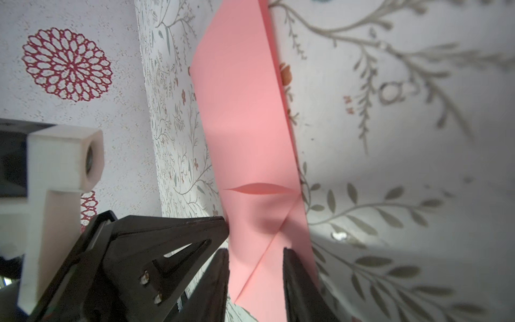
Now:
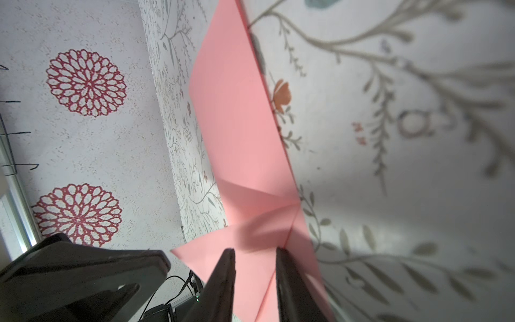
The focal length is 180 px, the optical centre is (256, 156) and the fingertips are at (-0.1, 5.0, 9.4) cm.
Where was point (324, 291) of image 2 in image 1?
[310, 251]
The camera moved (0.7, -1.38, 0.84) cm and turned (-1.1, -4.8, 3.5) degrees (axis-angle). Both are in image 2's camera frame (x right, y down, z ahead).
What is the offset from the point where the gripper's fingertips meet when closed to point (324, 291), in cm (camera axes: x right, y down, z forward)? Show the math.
Match in image 1: (310, 251)
Lens distortion: small
Without the rotation = (310, 251) rotated by (1.1, 4.8, -3.5) degrees = (332, 245)
Shift in y = 245 - 291 = -46 px
Pixels from centre = 245 - 156 = 89 px
Depth = (focal length · move down - pixels from centre · move ahead) / shift = (180 · (-1.38) - 89 · 0.84) / (-46) = (-248.4 - 74.76) / (-46) = -323.16 / (-46) = 7.0 cm
Right of the camera ≈ 2.7 cm
Down from the camera ≈ 4.9 cm
From the fingertips = (right, down, depth) - fingertips = (2.7, 4.9, 7.0) - (-0.1, 5.0, 9.4) = (2.8, -0.1, -2.4) cm
Between the fingers? maybe
